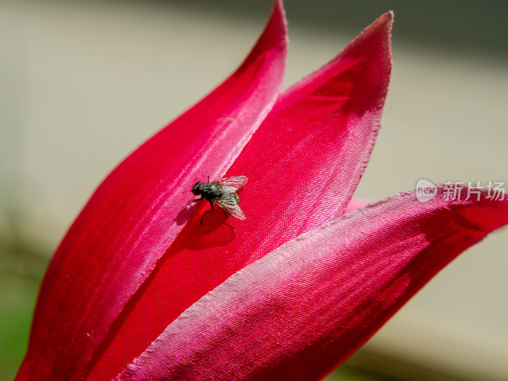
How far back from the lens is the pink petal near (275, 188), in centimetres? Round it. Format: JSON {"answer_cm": 12}
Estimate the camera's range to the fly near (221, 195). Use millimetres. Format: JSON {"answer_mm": 116}
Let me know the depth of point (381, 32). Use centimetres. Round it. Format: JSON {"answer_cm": 12}
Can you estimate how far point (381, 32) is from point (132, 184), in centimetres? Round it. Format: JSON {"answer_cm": 4}
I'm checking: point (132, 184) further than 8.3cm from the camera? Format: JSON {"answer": true}
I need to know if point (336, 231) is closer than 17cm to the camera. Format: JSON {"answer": true}
